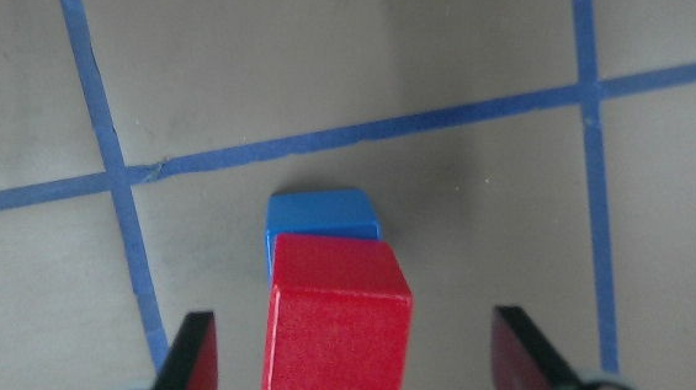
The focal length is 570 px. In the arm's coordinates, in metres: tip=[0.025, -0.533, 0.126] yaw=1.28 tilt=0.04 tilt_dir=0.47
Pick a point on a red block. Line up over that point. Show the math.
Red block: at (340, 303)
Going straight down, the gripper lands at: (340, 273)
Error right in the image ≈ -0.001 m
Error up in the image ≈ -0.007 m
Image right, in the arm's axes = (cos(yaw), sin(yaw)) = (cos(1.28), sin(1.28)) = (0.287, 0.958)
Image up, in the arm's axes = (-sin(yaw), cos(yaw)) = (-0.958, 0.287)
Move = error right × image right + error up × image up = -0.001 × (0.287, 0.958) + (-0.007) × (-0.958, 0.287) = (0.006, -0.003) m
New position = tip + move = (0.025, -0.533) + (0.006, -0.003) = (0.031, -0.536) m
Distance to move = √(0.006² + (-0.003)²) = 0.007 m
Already lined up (within 0.02 m)? 0.007 < 0.02, so yes
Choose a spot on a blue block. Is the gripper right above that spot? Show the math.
Blue block: at (335, 213)
Going straight down, the gripper lands at: (340, 273)
Error right in the image ≈ 0.002 m
Error up in the image ≈ 0.007 m
Image right, in the arm's axes = (cos(yaw), sin(yaw)) = (cos(1.28), sin(1.28)) = (0.287, 0.958)
Image up, in the arm's axes = (-sin(yaw), cos(yaw)) = (-0.958, 0.287)
Move = error right × image right + error up × image up = 0.002 × (0.287, 0.958) + 0.007 × (-0.958, 0.287) = (-0.006, 0.004) m
New position = tip + move = (0.025, -0.533) + (-0.006, 0.004) = (0.019, -0.529) m
Distance to move = √((-0.006)² + 0.004²) = 0.007 m
Lined up (within 0.02 m)? 0.007 < 0.02, so yes
